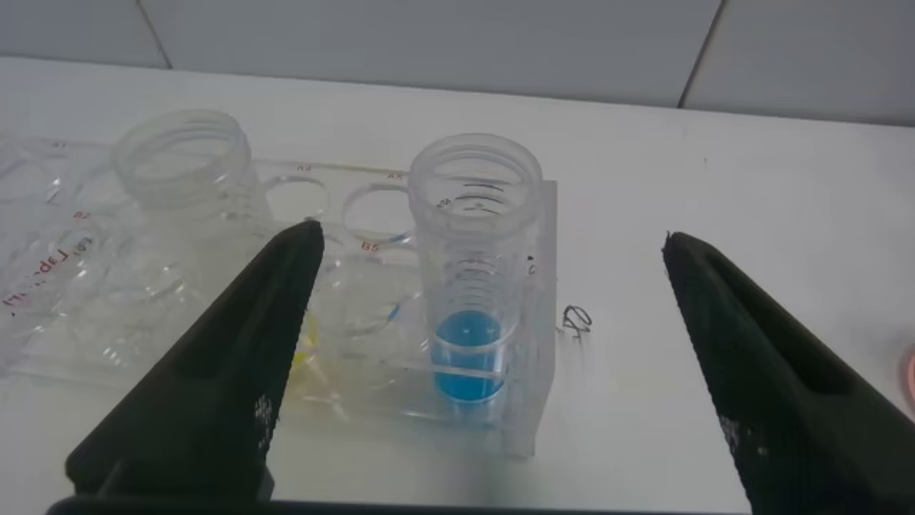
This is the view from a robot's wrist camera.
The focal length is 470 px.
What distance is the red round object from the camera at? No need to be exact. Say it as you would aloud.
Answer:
Twenty-one centimetres
